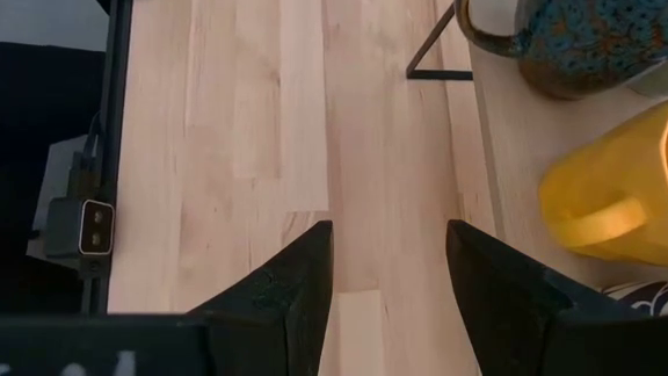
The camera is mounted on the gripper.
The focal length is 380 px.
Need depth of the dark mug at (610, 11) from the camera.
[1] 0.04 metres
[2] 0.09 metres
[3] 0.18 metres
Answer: 3
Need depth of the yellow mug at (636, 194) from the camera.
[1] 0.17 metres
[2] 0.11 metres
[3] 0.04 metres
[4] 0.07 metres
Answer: 1
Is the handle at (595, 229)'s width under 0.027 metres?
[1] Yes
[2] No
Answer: 1
